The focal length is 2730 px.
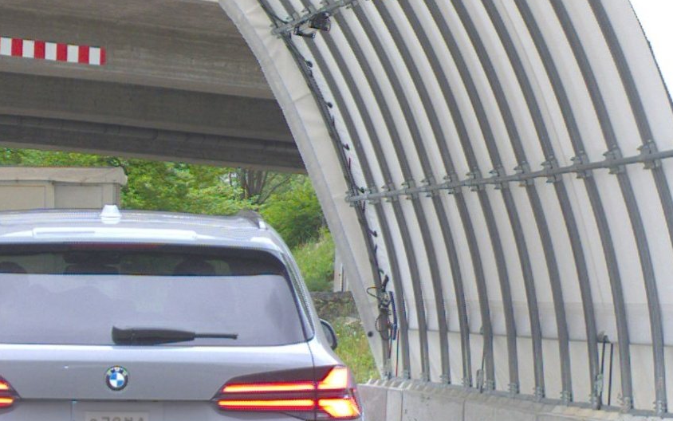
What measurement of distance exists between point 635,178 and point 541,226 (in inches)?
101

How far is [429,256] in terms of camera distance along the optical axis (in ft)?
84.5

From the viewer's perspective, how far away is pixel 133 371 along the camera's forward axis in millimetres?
8889

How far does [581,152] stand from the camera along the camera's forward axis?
20.5 metres

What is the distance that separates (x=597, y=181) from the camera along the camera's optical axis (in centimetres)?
2035

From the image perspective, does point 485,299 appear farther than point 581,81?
Yes

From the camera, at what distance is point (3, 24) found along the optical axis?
130 feet

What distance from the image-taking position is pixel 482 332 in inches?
960

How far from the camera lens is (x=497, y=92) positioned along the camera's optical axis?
21.8m

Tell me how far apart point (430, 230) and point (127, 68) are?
650 inches

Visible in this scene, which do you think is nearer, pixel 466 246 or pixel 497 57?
pixel 497 57

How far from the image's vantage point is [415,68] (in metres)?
23.9

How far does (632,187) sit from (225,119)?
29.6 metres

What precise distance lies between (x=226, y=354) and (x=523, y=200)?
43.6 ft

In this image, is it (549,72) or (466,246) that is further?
(466,246)

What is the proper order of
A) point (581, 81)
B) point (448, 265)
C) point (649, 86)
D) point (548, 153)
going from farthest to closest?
point (448, 265) > point (548, 153) > point (581, 81) > point (649, 86)

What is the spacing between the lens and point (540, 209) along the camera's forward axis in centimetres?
2190

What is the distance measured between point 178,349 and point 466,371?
634 inches

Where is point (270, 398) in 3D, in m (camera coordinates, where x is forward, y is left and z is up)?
(9.18, 0.22, -0.63)

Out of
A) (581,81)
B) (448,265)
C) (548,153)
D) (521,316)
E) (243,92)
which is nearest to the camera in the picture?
(581,81)

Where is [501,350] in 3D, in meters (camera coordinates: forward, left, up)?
(24.17, -1.46, -1.23)

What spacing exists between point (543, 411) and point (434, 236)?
4147 mm

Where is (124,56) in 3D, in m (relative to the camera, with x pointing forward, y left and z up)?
(41.25, 3.19, 2.32)
